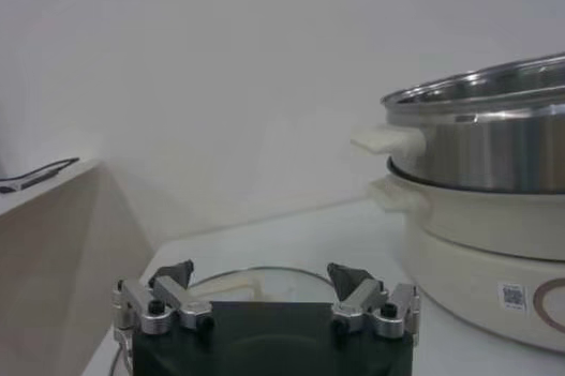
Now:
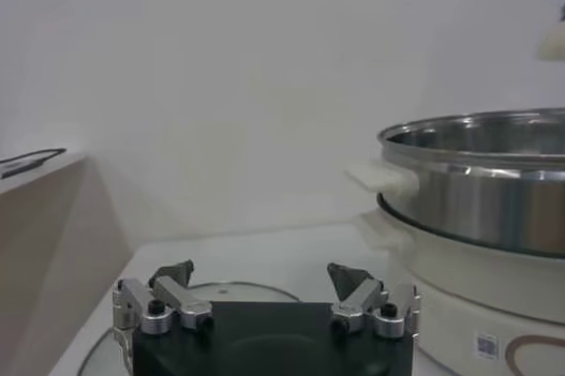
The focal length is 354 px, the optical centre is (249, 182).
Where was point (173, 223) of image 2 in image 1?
[191, 218]
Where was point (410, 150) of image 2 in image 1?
[413, 108]
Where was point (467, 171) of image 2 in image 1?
[475, 119]
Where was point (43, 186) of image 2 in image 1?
[63, 197]
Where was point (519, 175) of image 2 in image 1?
[529, 113]
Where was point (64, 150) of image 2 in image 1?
[78, 159]
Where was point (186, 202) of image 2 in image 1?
[201, 197]
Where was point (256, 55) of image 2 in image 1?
[253, 41]
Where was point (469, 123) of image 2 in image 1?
[477, 80]
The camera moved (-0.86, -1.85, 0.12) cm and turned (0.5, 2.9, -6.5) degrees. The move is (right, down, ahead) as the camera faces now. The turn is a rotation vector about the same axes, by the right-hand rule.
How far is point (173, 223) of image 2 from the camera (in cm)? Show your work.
Same point in image 1: (191, 218)
Lens distortion: small
With the camera's turn undone = (191, 218) rotated by (-0.5, -2.9, 6.5) degrees = (168, 214)
Disparity in y = 214 - 223 = -9 px, too small to triangulate
Depth by eye ~ 72.5 cm
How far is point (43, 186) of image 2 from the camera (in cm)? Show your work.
Same point in image 1: (63, 197)
Lens distortion: small
With the camera's turn undone = (63, 197) rotated by (-0.5, -2.9, 6.5) degrees = (39, 178)
Disparity in y = 178 - 186 = -8 px, too small to triangulate
Depth by eye ~ 71.4 cm
